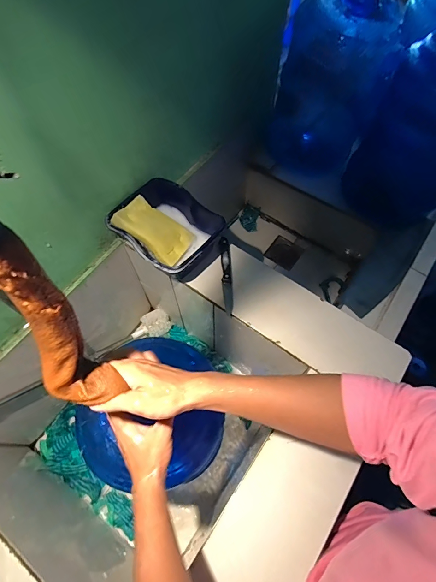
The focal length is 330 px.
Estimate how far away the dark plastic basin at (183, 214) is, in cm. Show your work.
Endpoints: (127, 197), (213, 262)
Real size ≈ 22.1 cm
Apparent size = √((213 - 127)² + (262 - 197)²) = 108 px
Depth = focal length × real size / apparent size = 330 × 22.1 / 108 = 67.5 cm
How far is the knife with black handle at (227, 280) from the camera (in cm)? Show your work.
Endpoints: (224, 236), (228, 315)
Real size ≈ 16.1 cm
Apparent size = √((228 - 224)² + (315 - 236)²) = 79 px
Depth = focal length × real size / apparent size = 330 × 16.1 / 79 = 67.3 cm
